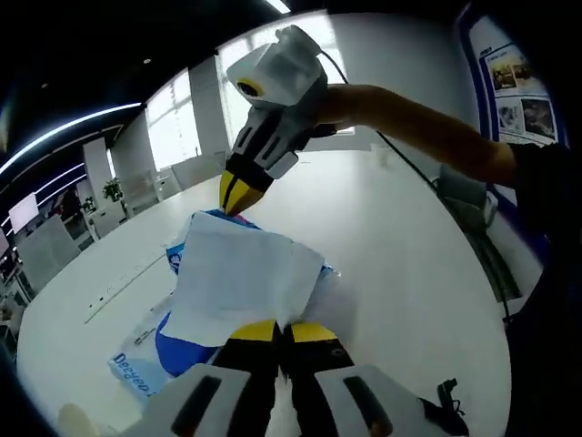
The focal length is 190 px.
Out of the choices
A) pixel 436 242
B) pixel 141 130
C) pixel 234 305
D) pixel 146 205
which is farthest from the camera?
pixel 141 130

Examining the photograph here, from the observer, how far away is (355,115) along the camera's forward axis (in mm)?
180

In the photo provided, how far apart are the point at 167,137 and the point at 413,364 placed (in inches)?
176.48

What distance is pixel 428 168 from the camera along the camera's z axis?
158.4 centimetres

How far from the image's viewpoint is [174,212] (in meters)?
0.602

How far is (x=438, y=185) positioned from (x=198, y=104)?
11.373 feet

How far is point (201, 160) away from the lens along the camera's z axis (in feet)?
5.098

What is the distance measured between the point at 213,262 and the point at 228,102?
300.6 cm

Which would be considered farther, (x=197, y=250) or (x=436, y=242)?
(x=436, y=242)

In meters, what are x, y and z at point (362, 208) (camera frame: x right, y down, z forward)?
(0.159, -0.045, 0.391)

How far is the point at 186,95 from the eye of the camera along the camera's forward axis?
2471mm

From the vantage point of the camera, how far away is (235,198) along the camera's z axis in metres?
0.189

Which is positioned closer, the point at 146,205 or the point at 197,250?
the point at 197,250

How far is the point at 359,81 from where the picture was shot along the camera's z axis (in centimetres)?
148.5

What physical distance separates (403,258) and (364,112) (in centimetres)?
19.6

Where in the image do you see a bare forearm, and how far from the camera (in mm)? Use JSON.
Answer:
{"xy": [427, 128], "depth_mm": 170}

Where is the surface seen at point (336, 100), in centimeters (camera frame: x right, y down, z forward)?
(5.0, -13.4, 16.2)

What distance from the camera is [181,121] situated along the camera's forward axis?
9.122 ft
